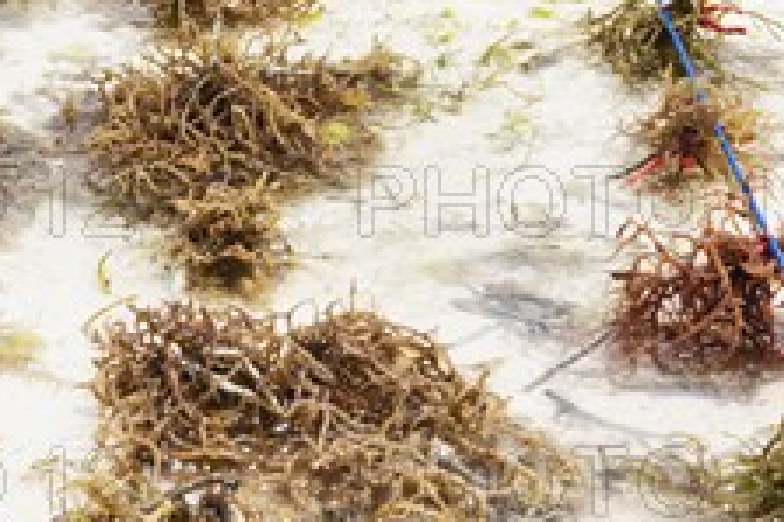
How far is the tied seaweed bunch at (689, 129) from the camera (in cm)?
330.3
